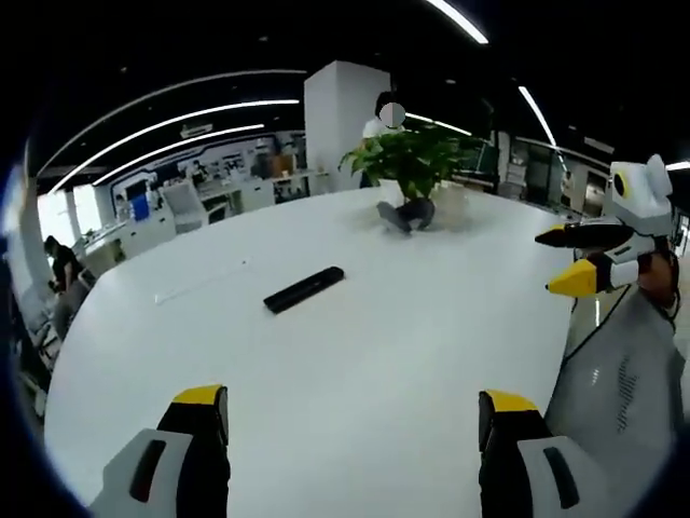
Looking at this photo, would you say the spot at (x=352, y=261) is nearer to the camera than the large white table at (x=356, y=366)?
no
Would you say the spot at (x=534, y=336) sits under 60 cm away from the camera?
yes
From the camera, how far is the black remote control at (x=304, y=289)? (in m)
Depth: 0.371 m.
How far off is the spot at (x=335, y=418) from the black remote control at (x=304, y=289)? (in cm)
About 22.3 cm, straight-line.
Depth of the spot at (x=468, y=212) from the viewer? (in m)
That's 0.803 m.
